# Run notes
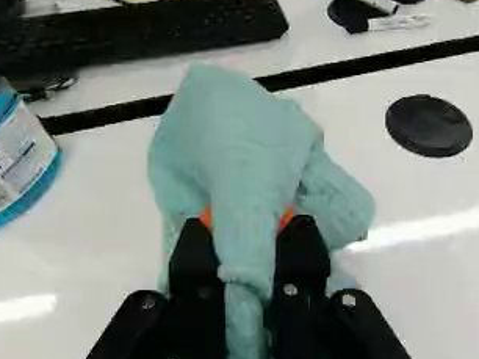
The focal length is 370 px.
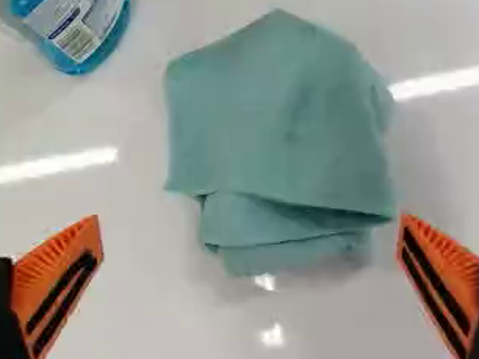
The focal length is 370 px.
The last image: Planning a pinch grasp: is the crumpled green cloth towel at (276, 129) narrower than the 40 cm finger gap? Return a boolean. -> True
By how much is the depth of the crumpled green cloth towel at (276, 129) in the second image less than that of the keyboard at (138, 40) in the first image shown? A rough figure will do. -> 23 cm.
